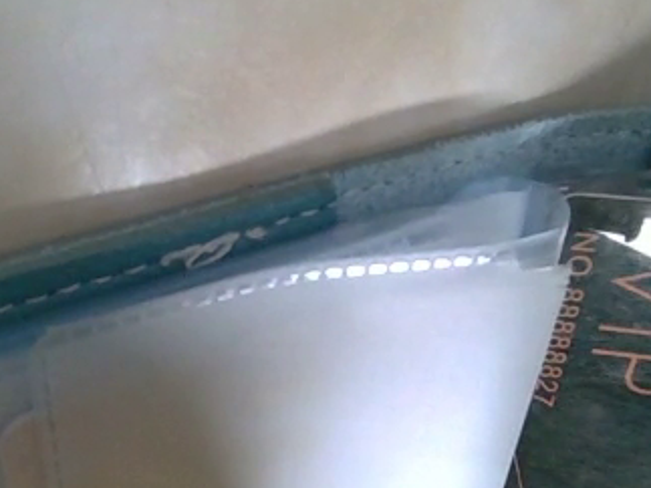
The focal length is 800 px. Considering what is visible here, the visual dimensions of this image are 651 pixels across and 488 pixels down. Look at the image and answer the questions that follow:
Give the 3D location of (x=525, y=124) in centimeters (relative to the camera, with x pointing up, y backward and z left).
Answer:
(1.3, -9.4, -2.2)

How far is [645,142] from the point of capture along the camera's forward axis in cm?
9.8

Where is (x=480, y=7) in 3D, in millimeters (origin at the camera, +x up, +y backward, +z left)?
(23, -84, -15)

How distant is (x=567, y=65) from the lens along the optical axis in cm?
9.5

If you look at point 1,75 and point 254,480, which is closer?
point 1,75

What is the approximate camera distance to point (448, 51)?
3.31 inches

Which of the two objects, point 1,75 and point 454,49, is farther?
point 454,49

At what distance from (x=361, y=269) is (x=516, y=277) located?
0.74 inches

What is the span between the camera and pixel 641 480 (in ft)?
0.331

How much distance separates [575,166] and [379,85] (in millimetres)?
29

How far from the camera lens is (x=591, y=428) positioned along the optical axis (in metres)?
0.098

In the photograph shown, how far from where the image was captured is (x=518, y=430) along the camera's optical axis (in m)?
0.099

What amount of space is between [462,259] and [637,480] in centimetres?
4.1

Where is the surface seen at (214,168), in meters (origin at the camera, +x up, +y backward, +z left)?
(0.007, -0.074, 0.010)

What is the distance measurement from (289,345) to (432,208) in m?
0.021

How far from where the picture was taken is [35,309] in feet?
0.219

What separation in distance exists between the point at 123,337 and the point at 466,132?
44mm

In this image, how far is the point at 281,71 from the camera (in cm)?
7.4

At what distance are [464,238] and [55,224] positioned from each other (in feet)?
0.135

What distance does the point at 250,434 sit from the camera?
81 mm
